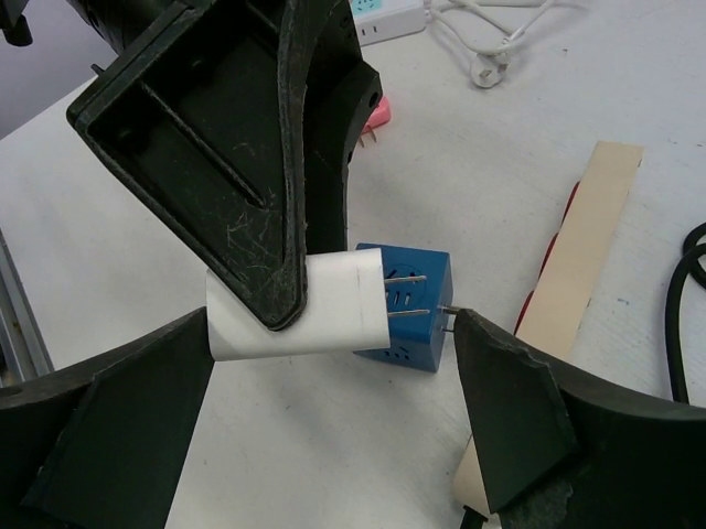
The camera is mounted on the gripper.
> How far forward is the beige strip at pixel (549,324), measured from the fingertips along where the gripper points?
Around 4.5 centimetres.
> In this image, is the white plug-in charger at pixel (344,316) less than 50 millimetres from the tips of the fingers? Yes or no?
Yes.
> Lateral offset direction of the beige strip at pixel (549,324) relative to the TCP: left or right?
Right.
